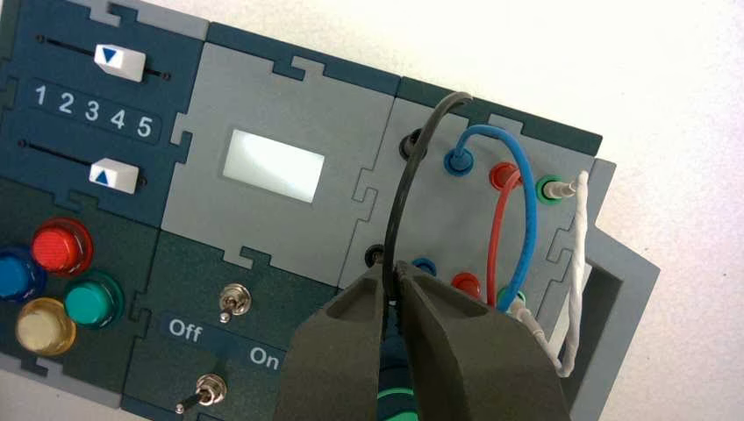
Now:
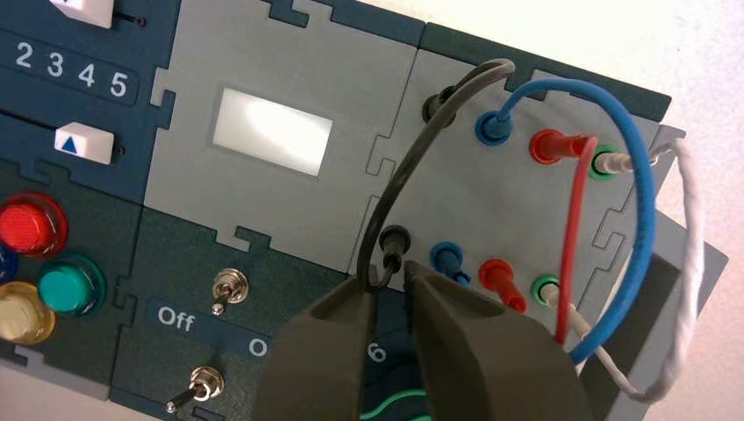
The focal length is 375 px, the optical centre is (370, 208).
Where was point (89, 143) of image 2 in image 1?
[119, 176]
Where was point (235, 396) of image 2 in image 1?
[236, 402]
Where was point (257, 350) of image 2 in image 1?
[257, 358]
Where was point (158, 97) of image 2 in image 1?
[177, 137]
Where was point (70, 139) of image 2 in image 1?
[103, 173]
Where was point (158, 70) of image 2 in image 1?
[178, 115]
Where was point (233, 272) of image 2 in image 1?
[238, 286]
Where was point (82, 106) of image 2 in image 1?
[113, 145]
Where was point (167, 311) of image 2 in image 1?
[177, 323]
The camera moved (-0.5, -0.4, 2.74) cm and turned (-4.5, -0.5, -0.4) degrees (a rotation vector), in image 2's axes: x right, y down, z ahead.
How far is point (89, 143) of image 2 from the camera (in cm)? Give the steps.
Match in image 1: (119, 176)
Lens distortion: small
Corrected for the turn = (119, 176) rotated by (4.5, 0.5, 0.4) degrees = (122, 145)
Disparity in x = 122 − 89 = 33 px
Pixels from centre = 122 − 370 = -248 px
Depth = (focal length × move right − pixels from centre × move ahead) / disparity = (375 × (-0.5) − (-248) × 2.74) / 33 = (-187.5 − (-679.52)) / 33 = 492.02 / 33 = 14.9 cm
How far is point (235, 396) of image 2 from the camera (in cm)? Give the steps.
Match in image 1: (236, 402)
Lens distortion: small
Corrected for the turn = (236, 402) rotated by (4.5, 0.5, 0.4) degrees = (243, 365)
Disparity in y = 365 − 396 = -31 px
Pixels from centre = 365 − 208 = 157 px
Depth = (focal length × move down − pixels from centre × move ahead) / disparity = (375 × (-0.4) − 157 × 2.74) / (-31) = (-150 − 430.18) / (-31) = -580.18 / (-31) = 18.7 cm
